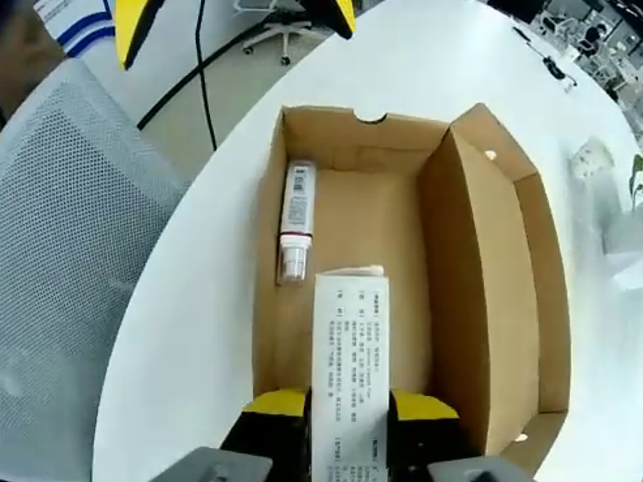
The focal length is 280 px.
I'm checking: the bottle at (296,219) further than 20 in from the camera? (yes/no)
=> No.
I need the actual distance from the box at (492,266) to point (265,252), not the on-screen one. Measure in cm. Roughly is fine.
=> ~17 cm
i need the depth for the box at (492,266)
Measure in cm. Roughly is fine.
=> It's roughly 18 cm from the lens.
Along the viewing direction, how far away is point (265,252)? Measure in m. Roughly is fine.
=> It's 0.19 m away.
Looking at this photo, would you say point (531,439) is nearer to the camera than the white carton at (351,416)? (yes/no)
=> No.
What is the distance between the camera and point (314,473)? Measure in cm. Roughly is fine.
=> Around 7 cm.
